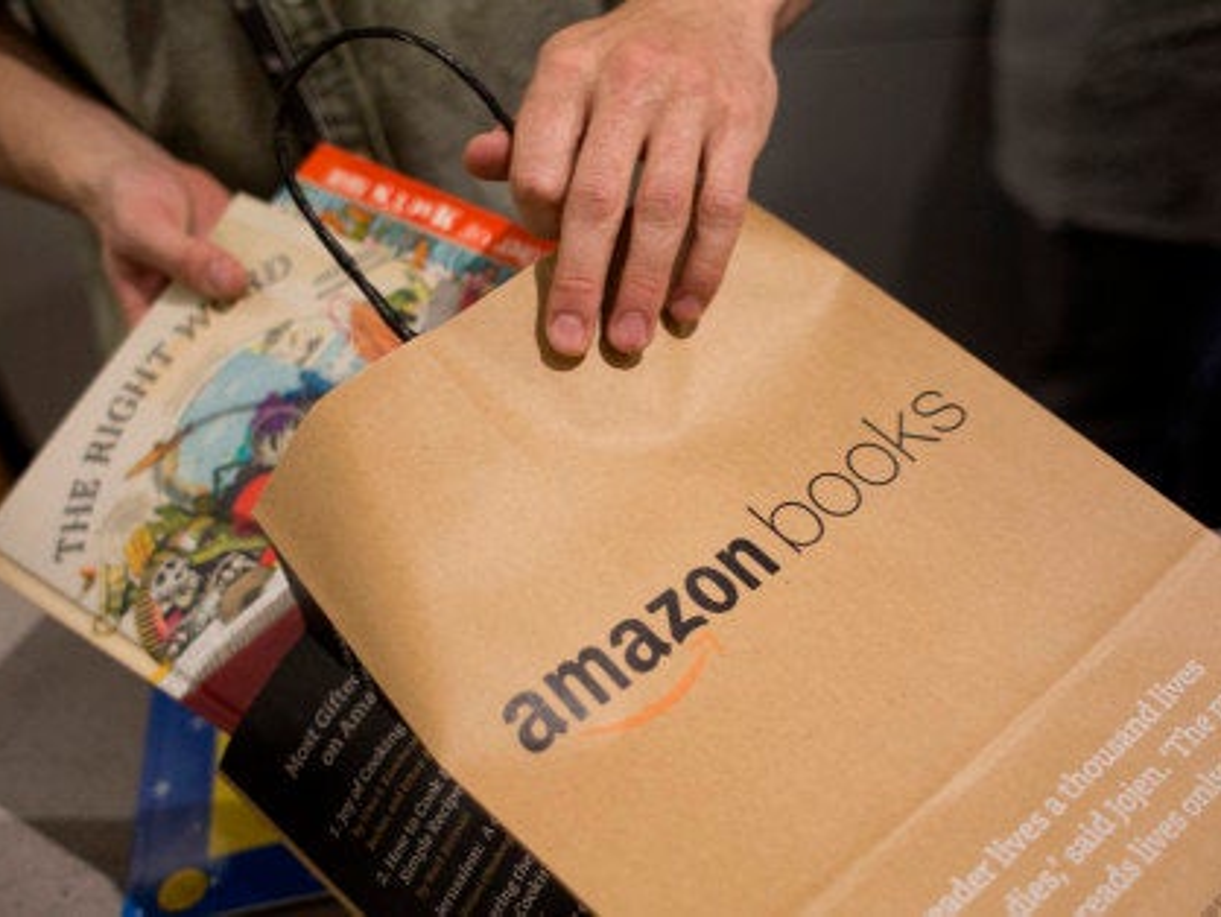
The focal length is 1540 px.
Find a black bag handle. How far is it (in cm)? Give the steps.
Pixel: (293, 147)
Endpoints: (346, 275), (378, 27)
Apparent size = √((378 - 346)² + (275 - 27)²) = 250 px
Physical size ≈ 11.0 cm
Depth = focal length × physical size / apparent size = 1540 × 11.0 / 250 = 67.8 cm
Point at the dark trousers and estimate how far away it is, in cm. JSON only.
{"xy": [1213, 366], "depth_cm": 91.0}
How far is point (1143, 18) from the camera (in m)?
0.771
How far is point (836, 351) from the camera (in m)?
0.487
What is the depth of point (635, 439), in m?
0.462
